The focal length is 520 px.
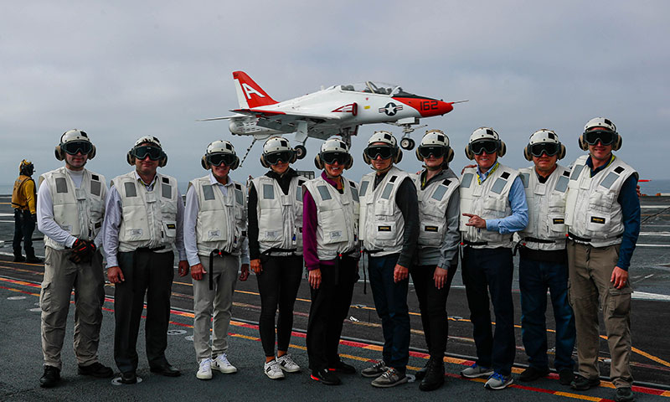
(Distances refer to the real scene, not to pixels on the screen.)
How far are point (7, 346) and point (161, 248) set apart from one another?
2.74 metres

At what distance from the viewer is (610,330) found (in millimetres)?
4480

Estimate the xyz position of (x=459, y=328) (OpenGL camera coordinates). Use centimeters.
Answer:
(168, -172, -700)

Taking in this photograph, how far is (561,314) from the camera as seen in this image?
191 inches

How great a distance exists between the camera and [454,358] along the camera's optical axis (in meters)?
5.63

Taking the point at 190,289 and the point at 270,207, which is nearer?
the point at 270,207

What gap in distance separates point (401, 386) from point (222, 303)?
1.93 metres

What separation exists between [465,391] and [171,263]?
304 centimetres

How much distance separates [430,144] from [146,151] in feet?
8.92

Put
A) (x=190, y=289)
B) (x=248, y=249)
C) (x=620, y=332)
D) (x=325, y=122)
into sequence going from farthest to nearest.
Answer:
1. (x=325, y=122)
2. (x=190, y=289)
3. (x=248, y=249)
4. (x=620, y=332)

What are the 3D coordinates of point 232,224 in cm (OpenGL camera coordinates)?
(-103, -24, -522)

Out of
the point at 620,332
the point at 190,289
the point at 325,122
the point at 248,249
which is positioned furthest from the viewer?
the point at 325,122

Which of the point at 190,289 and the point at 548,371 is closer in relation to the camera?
the point at 548,371

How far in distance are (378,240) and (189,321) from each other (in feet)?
12.6

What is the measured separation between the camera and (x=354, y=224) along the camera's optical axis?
16.6ft

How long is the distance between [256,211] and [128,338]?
5.61ft

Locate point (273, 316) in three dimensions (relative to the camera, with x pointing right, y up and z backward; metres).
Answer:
(-0.60, -1.12, -5.07)

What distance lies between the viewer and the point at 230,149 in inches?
208

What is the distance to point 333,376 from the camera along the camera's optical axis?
4867 mm

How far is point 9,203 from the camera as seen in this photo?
123 feet

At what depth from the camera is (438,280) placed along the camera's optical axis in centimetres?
467

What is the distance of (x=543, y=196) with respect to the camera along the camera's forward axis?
189 inches

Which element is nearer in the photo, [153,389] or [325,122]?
[153,389]
